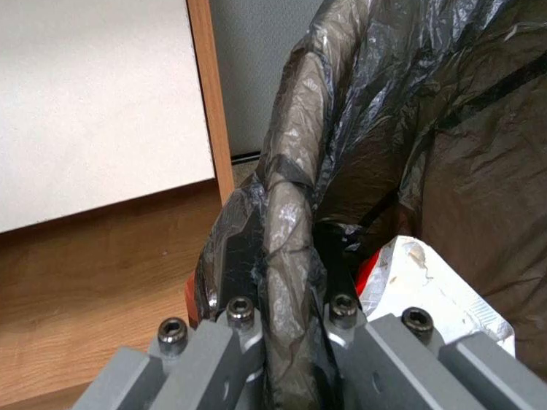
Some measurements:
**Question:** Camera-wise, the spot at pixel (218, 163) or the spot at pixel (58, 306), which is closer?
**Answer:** Going with the spot at pixel (218, 163).

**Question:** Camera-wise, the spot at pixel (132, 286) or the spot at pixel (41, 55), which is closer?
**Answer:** Going with the spot at pixel (41, 55).

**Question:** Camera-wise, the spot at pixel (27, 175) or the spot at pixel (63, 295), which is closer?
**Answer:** Going with the spot at pixel (27, 175).

